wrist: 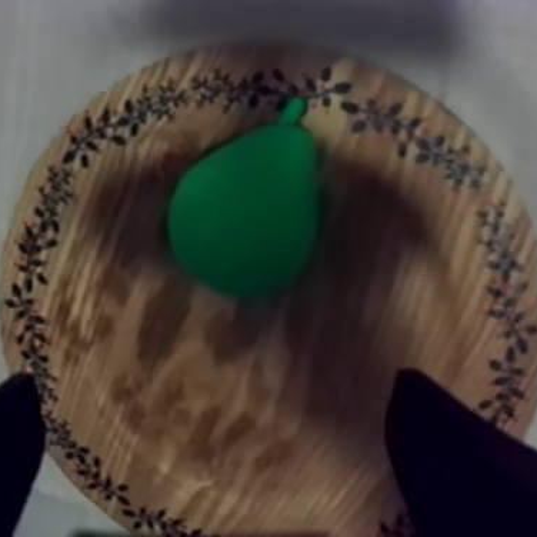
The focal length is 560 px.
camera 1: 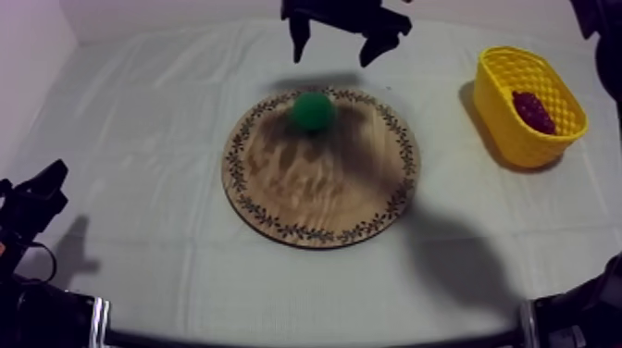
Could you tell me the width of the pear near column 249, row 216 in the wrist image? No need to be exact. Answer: Approx. 0.07m
